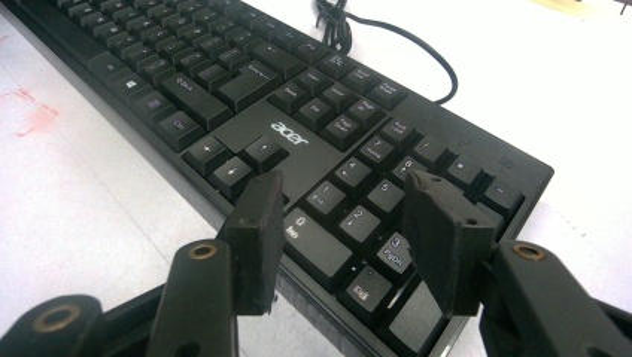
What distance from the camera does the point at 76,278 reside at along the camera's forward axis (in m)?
0.14

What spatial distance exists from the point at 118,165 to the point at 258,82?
0.292ft

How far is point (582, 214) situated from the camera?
0.17 meters

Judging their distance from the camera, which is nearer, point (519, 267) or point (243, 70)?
point (519, 267)

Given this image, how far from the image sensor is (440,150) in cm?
15.9

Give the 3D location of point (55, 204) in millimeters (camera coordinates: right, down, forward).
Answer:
(-127, 13, 158)

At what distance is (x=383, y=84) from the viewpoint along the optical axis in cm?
18.7

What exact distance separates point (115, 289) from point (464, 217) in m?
0.14

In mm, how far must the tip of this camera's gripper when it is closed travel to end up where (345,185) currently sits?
36

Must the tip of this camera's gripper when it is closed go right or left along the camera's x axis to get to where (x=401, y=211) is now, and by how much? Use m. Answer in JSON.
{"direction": "right", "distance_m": 0.029}

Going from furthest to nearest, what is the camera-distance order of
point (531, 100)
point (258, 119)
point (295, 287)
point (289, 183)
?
point (531, 100)
point (258, 119)
point (289, 183)
point (295, 287)

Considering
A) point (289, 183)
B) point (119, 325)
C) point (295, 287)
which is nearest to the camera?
point (119, 325)

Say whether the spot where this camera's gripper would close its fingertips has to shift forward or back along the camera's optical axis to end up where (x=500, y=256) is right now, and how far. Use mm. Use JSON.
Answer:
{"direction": "back", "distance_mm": 47}

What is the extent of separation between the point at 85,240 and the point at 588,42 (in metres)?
0.40

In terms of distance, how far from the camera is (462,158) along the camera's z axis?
0.16m

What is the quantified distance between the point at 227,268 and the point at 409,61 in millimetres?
226

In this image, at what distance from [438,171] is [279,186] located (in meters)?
0.09

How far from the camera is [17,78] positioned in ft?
0.70

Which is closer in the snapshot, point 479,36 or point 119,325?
point 119,325

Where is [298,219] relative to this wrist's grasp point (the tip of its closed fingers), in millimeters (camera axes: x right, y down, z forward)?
(-16, 9, 24)

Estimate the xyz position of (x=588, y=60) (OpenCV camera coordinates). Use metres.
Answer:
(0.222, -0.097, 0.261)

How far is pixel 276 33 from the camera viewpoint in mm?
218

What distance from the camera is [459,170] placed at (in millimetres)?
152

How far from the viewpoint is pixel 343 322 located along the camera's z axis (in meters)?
0.12

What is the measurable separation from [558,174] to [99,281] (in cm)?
24.1

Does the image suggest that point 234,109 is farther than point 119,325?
Yes

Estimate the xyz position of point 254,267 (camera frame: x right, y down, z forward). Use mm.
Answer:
(-14, 21, 75)
